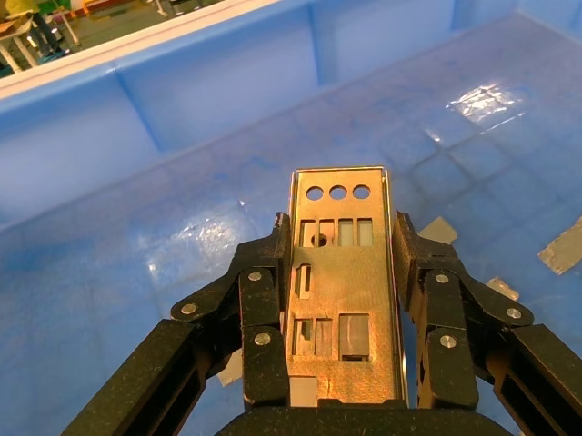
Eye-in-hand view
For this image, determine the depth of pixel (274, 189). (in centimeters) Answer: About 26.0 cm
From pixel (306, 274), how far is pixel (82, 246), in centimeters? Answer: About 17.3 cm
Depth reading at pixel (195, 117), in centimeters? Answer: About 28.2 cm
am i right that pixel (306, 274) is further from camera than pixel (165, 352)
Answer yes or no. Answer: Yes
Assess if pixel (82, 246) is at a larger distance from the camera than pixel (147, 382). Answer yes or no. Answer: Yes
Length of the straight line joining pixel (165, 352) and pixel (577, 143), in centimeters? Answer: About 26.2 cm
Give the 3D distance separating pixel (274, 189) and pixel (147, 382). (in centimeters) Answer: About 18.3 cm
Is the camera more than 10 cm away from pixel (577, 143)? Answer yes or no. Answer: Yes
